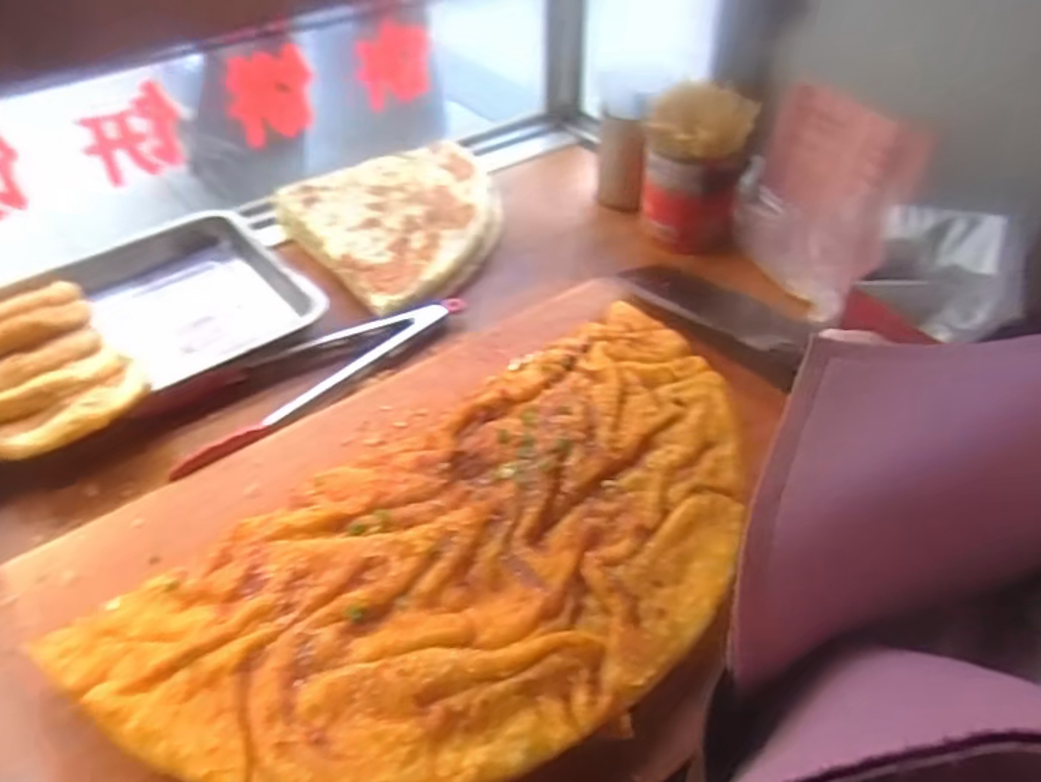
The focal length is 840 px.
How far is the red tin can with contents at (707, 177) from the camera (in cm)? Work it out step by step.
Endpoints: (712, 82), (671, 250)
Real size ≈ 18.9 cm
Size in pixels = √((712 - 671)² + (250 - 82)²) = 173 px
Distance = focal length · real size / size in pixels = 840 · 18.9 / 173 = 91.8 cm
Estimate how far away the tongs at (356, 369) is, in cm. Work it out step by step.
Endpoints: (184, 460), (459, 310)
Real size ≈ 28.1 cm
Size in pixels = √((459 - 184)² + (460 - 310)²) = 313 px
Distance = focal length · real size / size in pixels = 840 · 28.1 / 313 = 75.4 cm
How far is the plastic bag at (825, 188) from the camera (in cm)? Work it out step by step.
Endpoints: (903, 121), (811, 319)
Real size ≈ 22.1 cm
Size in pixels = √((903 - 811)² + (319 - 121)²) = 218 px
Distance = focal length · real size / size in pixels = 840 · 22.1 / 218 = 85.2 cm
